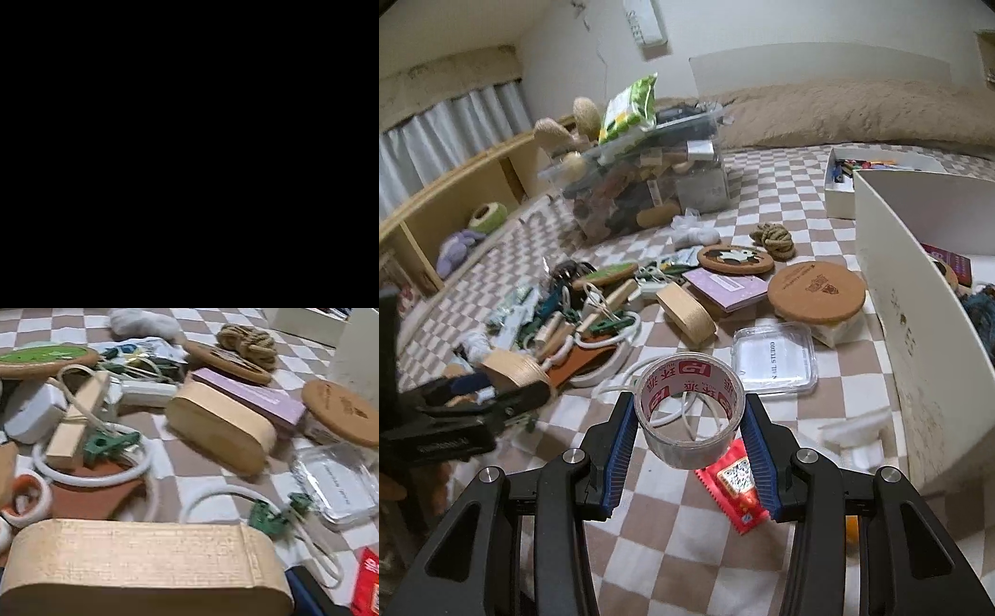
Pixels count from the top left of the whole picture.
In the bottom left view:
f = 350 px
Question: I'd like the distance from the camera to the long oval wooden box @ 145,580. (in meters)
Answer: 0.084 m

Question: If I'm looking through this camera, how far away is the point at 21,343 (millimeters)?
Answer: 327 mm

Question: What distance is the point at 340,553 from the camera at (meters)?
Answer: 0.231 m

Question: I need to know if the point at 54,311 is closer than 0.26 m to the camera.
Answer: No

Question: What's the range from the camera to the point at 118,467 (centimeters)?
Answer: 21.8 cm

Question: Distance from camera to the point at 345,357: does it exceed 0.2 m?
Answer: Yes

